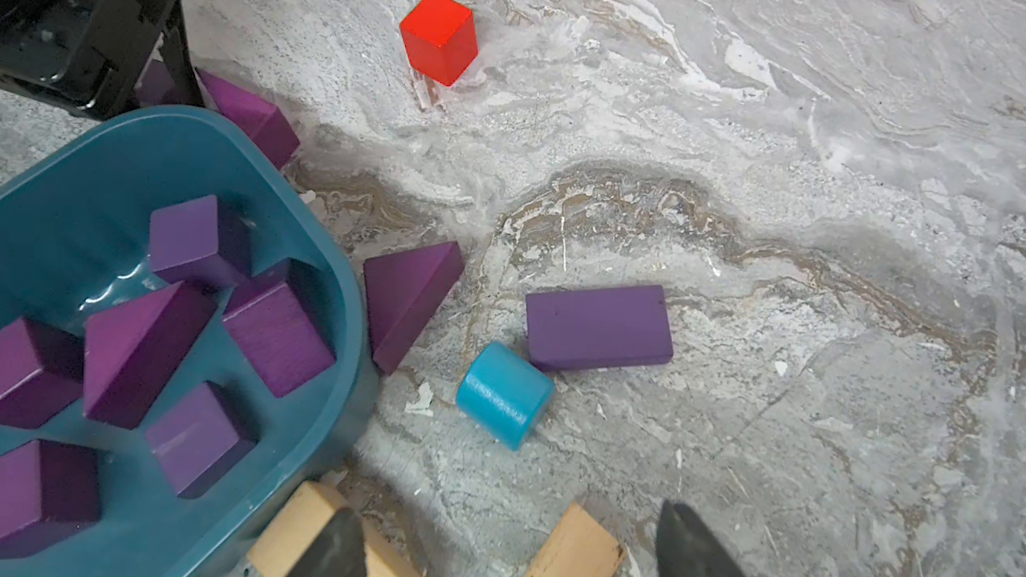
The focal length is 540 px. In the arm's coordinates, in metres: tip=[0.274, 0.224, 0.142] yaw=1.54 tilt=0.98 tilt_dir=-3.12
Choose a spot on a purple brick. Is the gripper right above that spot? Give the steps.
Purple brick: at (609, 326)
Spot straight below the gripper: (541, 547)
Gap right in the image ≈ 0.030 m
Gap up in the image ≈ 0.078 m
Image right, in the arm's axes = (cos(yaw), sin(yaw)) = (cos(1.54), sin(1.54)) = (0.031, 1.000)
Image up, in the arm's axes = (-sin(yaw), cos(yaw)) = (-1.000, 0.031)
Move = gap right × image right + gap up × image up = 0.030 × (0.031, 1.000) + 0.078 × (-1.000, 0.031) = (-0.077, 0.032) m
Goal = tip + move = (0.274, 0.224) + (-0.077, 0.032) = (0.197, 0.256) m
Length of the move = √((-0.077)² + 0.032²) = 0.083 m
Lined up (within 0.02 m)? 0.083 ≥ 0.02, so no
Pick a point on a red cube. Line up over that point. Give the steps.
Red cube: at (438, 25)
Spot straight below the gripper: (541, 547)
Gap right in the image ≈ -0.053 m
Gap up in the image ≈ 0.231 m
Image right, in the arm's axes = (cos(yaw), sin(yaw)) = (cos(1.54), sin(1.54)) = (0.031, 1.000)
Image up, in the arm's axes = (-sin(yaw), cos(yaw)) = (-1.000, 0.031)
Move = gap right × image right + gap up × image up = -0.053 × (0.031, 1.000) + 0.231 × (-1.000, 0.031) = (-0.233, -0.046) m
Goal = tip + move = (0.274, 0.224) + (-0.233, -0.046) = (0.041, 0.178) m
Length of the move = √((-0.233)² + (-0.046)²) = 0.237 m
Lined up already (within 0.02 m)? 0.237 ≥ 0.02, so no
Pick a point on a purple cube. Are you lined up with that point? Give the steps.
Purple cube: at (26, 496)
Spot straight below the gripper: (541, 547)
Gap right in the image ≈ -0.189 m
Gap up in the image ≈ 0.013 m
Image right, in the arm's axes = (cos(yaw), sin(yaw)) = (cos(1.54), sin(1.54)) = (0.031, 1.000)
Image up, in the arm's axes = (-sin(yaw), cos(yaw)) = (-1.000, 0.031)
Move = gap right × image right + gap up × image up = -0.189 × (0.031, 1.000) + 0.013 × (-1.000, 0.031) = (-0.019, -0.189) m
Goal = tip + move = (0.274, 0.224) + (-0.019, -0.189) = (0.255, 0.035) m
Length of the move = √((-0.019)² + (-0.189)²) = 0.190 m
Lined up (within 0.02 m)? 0.190 ≥ 0.02, so no
